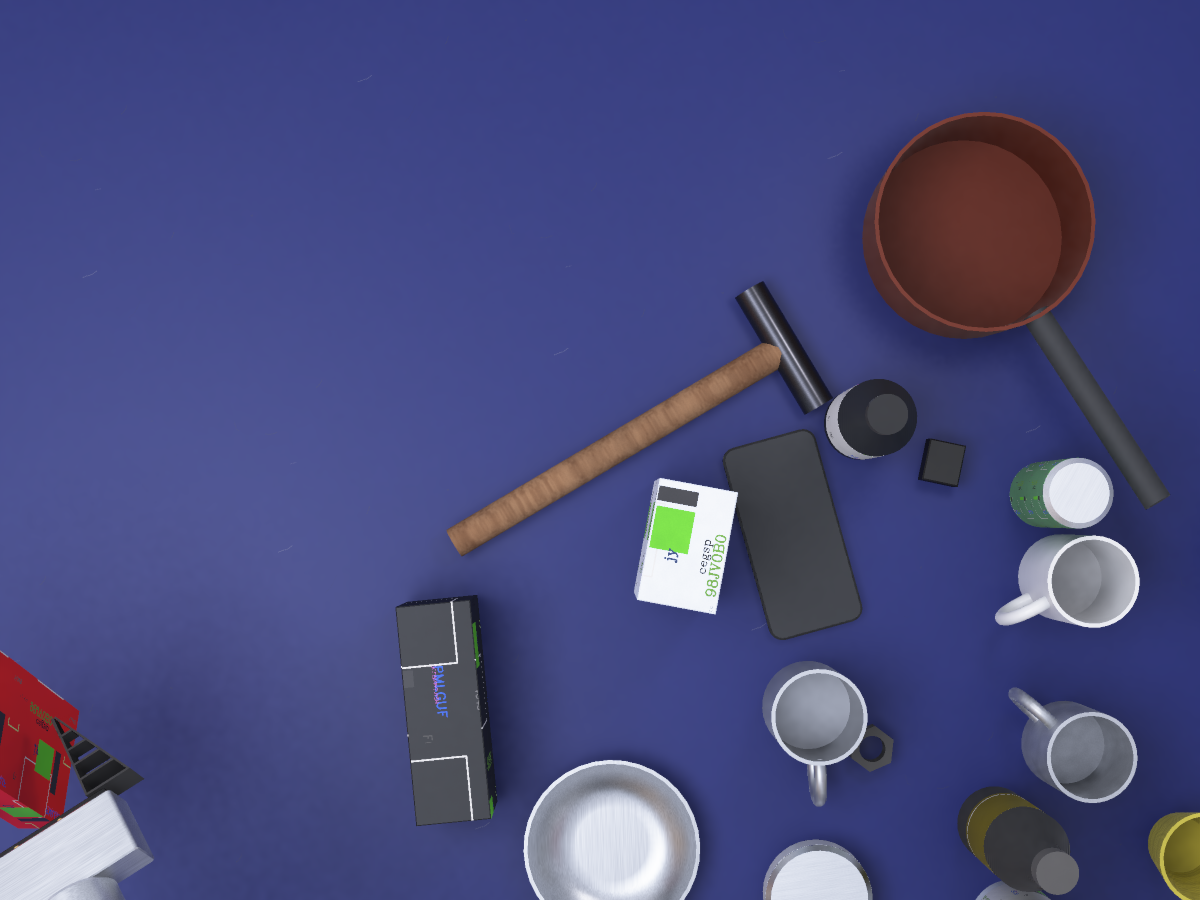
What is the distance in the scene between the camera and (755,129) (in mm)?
1688

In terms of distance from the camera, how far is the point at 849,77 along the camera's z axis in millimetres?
1690

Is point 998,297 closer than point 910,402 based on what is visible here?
No

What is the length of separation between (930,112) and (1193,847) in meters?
0.632

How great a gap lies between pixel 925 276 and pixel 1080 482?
23.4 centimetres

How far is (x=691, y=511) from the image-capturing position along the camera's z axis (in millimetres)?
1522

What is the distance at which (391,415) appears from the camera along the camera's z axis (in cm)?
168.1

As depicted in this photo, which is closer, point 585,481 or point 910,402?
point 910,402

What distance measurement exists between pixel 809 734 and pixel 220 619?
486 mm

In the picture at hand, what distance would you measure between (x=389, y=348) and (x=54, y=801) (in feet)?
1.458

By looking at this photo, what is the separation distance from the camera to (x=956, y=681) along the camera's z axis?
167.4cm

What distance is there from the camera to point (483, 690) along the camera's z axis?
1.633 meters

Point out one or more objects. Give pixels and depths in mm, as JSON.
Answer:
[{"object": "mug", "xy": [815, 718], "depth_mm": 1669}, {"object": "nut", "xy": [884, 754], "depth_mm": 1656}]

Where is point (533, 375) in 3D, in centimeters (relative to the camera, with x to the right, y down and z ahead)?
(-5.4, -6.1, 168.2)

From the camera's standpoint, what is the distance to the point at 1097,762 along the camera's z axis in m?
1.668

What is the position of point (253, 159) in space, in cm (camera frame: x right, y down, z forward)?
(-28.3, -23.7, 168.7)

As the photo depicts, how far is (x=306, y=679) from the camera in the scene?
1.674 meters

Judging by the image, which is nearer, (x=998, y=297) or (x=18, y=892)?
(x=18, y=892)
